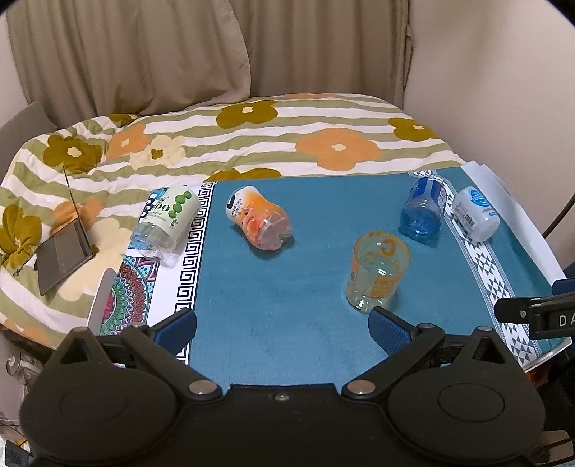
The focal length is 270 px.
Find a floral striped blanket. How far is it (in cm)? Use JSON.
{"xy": [251, 136], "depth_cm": 92.7}
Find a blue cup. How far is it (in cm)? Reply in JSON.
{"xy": [424, 212], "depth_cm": 33.0}
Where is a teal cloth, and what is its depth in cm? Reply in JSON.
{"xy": [280, 287], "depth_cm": 32.8}
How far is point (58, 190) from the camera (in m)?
0.748
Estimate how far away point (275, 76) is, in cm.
124.3
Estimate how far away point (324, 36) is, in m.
1.079
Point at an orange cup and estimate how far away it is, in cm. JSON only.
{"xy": [260, 222], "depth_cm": 32.4}
